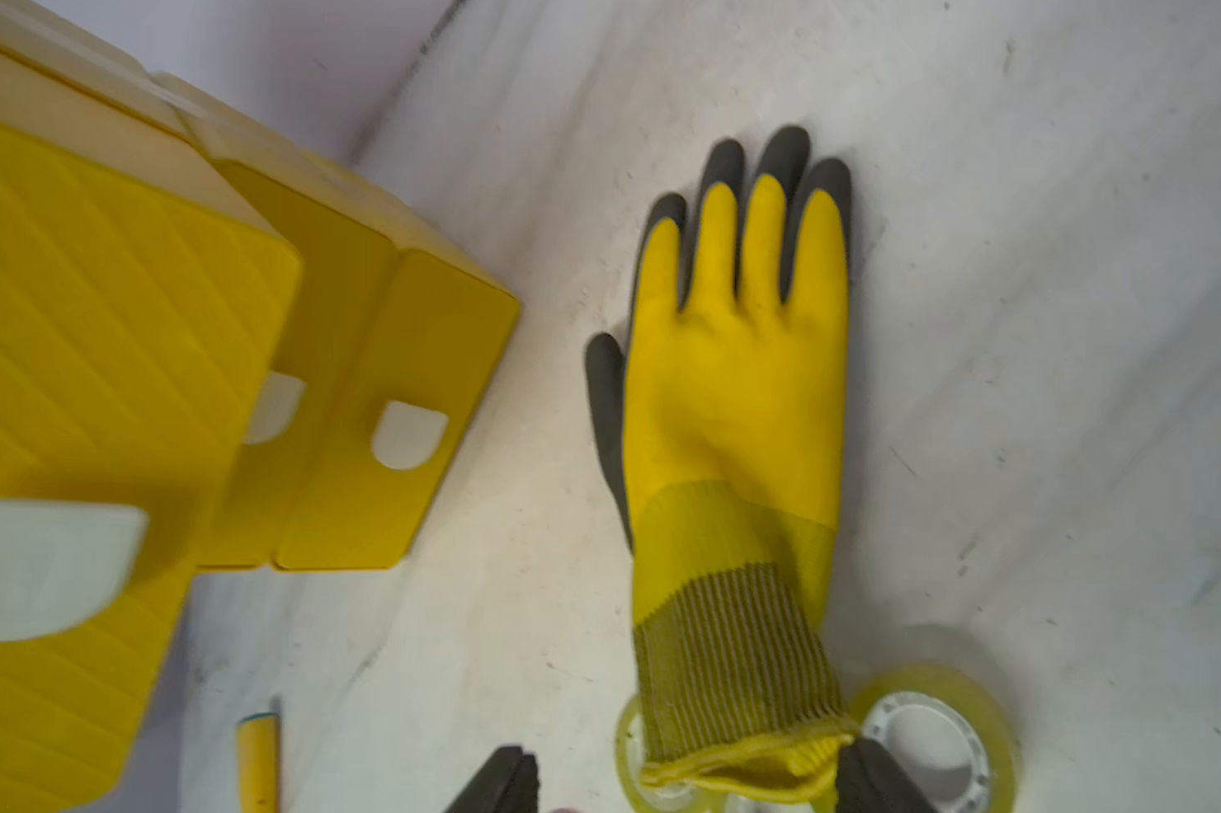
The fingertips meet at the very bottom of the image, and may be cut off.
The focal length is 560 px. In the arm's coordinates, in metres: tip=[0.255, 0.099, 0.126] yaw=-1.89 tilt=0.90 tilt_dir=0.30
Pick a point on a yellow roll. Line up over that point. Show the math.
Yellow roll: at (924, 692)
Spot straight below the gripper: (876, 692)
Error right in the image: about 0.015 m
Error up in the image: about 0.003 m
Image right, in the arm's axes = (cos(yaw), sin(yaw)) = (cos(-1.89), sin(-1.89)) = (-0.314, -0.949)
Image up, in the arm's axes = (-sin(yaw), cos(yaw)) = (0.949, -0.314)
Move = error right * image right + error up * image up = 0.015 * (-0.314, -0.949) + 0.003 * (0.949, -0.314) = (-0.002, -0.015) m
Target = tip + move = (0.255, 0.099) + (-0.002, -0.015) = (0.253, 0.084) m
Distance to move = sqrt((-0.002)^2 + (-0.015)^2) = 0.015 m
Already lined up (within 0.02 m)? 0.015 < 0.02, so yes
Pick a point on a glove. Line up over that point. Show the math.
Glove: at (720, 411)
Spot straight below the gripper: (876, 692)
Error right in the image: about -0.043 m
Error up in the image: about 0.090 m
Image right, in the arm's axes = (cos(yaw), sin(yaw)) = (cos(-1.89), sin(-1.89)) = (-0.314, -0.949)
Image up, in the arm's axes = (-sin(yaw), cos(yaw)) = (0.949, -0.314)
Move = error right * image right + error up * image up = -0.043 * (-0.314, -0.949) + 0.090 * (0.949, -0.314) = (0.099, 0.013) m
Target = tip + move = (0.255, 0.099) + (0.099, 0.013) = (0.354, 0.112) m
Distance to move = sqrt(0.099^2 + 0.013^2) = 0.100 m
Already lined up (within 0.02 m)? 0.100 >= 0.02, so no
